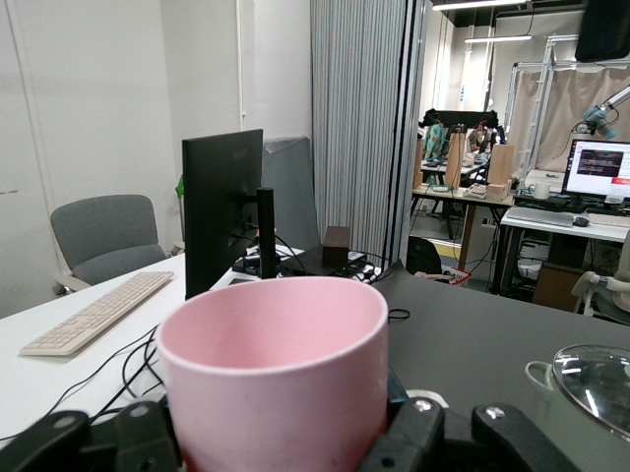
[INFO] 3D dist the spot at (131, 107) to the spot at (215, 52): 2.0 feet
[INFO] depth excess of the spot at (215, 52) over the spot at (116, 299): 3.8 feet
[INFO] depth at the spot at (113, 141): 7.3 feet
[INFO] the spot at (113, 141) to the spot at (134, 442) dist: 8.2 feet
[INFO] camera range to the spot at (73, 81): 6.5 feet
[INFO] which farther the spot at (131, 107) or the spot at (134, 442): the spot at (131, 107)
